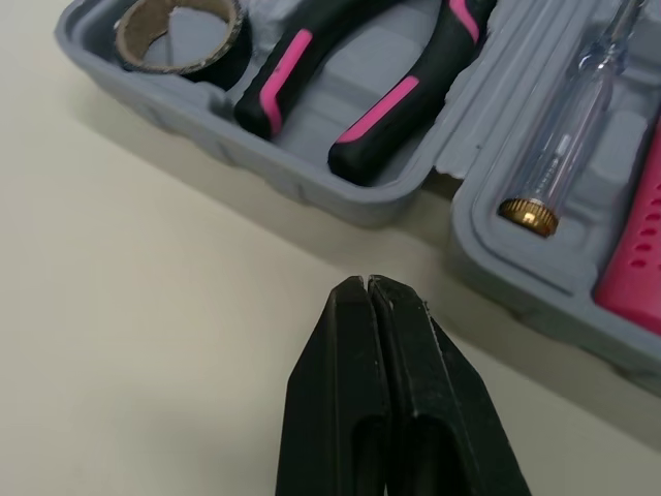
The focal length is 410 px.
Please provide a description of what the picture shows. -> The picture shows a black gripper above a pale surface, with an open grey case beyond it holding a roll of tape, a tool with black and pink handles, a clear-handled screwdriver and a pink object.
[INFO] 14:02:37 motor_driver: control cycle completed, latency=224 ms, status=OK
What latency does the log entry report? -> The log entry reports a latency of 224 ms.
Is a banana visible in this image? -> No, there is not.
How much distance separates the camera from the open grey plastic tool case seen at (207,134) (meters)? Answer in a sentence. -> It's roughly 0.109 m from the lens.
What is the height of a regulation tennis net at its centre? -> A regulation tennis net is 0.914 metres (3 feet) high at its centre.
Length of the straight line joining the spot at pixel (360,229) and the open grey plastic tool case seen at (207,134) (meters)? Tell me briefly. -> roughly 0.049 m
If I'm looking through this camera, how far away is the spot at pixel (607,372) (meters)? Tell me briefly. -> About 0.096 m from the camera.
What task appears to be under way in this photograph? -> A gripper appears to be positioned near an open tool case, perhaps to pick up or put away a tool.
